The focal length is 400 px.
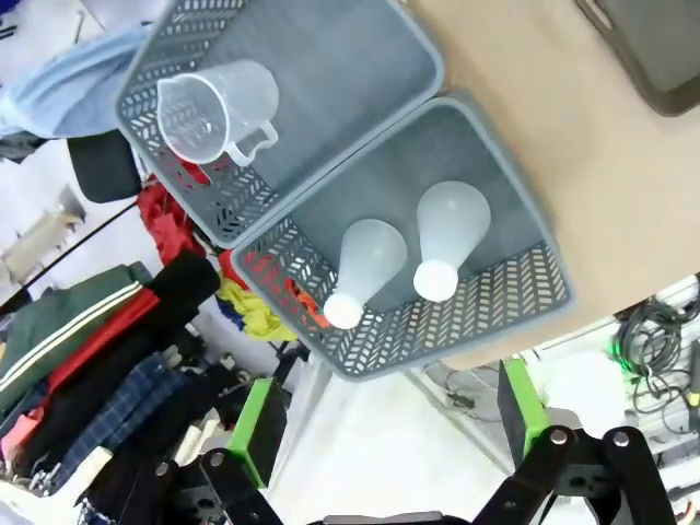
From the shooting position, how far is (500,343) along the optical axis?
54.8cm

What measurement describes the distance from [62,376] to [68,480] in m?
0.331

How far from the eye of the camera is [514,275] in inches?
16.69

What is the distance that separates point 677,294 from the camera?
527 mm

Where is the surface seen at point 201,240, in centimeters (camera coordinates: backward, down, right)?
(-170.5, -12.9, -68.6)

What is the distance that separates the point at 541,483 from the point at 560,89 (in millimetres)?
382

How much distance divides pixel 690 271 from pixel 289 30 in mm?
566

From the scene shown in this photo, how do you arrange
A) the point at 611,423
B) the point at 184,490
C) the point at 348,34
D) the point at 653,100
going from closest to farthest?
the point at 184,490, the point at 653,100, the point at 348,34, the point at 611,423

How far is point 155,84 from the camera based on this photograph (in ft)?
1.292

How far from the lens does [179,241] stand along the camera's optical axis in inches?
63.03

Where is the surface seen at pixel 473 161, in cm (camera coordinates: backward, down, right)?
(-40.4, -11.5, 12.8)

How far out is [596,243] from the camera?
410mm

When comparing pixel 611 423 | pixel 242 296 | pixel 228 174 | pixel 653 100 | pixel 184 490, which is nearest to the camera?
pixel 184 490

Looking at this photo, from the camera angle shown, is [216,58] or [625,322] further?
[625,322]

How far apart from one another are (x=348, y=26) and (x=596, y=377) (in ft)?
2.224

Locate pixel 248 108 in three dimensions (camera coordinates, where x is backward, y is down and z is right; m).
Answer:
(-0.374, -0.163, -0.107)

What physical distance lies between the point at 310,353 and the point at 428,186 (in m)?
1.793

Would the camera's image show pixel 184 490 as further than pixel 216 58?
No

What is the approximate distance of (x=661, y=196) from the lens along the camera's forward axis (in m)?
0.346

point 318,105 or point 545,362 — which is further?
point 545,362

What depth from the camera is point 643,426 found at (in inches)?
27.62

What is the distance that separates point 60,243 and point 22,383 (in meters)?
2.343

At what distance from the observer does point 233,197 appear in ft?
1.517
